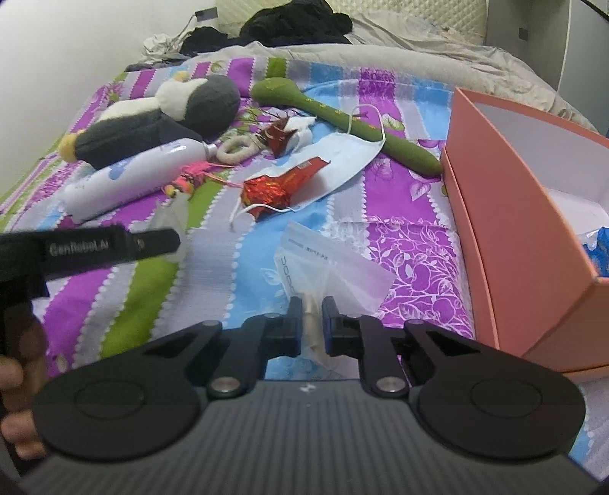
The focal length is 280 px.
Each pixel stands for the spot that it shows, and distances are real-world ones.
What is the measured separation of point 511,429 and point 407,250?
21.0 centimetres

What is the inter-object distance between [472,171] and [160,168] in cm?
36.6

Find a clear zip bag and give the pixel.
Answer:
[331, 267]

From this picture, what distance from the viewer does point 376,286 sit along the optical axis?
157 mm

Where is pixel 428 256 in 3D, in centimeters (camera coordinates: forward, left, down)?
(22.5, -10.1, 1.9)

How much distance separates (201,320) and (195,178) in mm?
210

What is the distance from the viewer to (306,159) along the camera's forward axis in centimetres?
36.4

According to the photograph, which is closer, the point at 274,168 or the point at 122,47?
the point at 274,168

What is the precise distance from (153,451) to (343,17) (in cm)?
121.0

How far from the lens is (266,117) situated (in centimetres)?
48.2

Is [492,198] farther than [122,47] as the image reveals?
No

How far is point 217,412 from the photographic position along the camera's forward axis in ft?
0.15

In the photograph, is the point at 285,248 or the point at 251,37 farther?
the point at 251,37

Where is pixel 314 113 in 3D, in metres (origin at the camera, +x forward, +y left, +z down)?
(0.466, -0.009, -0.212)

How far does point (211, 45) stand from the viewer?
1.41m

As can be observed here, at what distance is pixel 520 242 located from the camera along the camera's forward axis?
0.445 feet

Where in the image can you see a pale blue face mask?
(335, 160)

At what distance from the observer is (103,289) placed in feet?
0.71

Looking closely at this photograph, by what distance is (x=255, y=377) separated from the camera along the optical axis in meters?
0.06
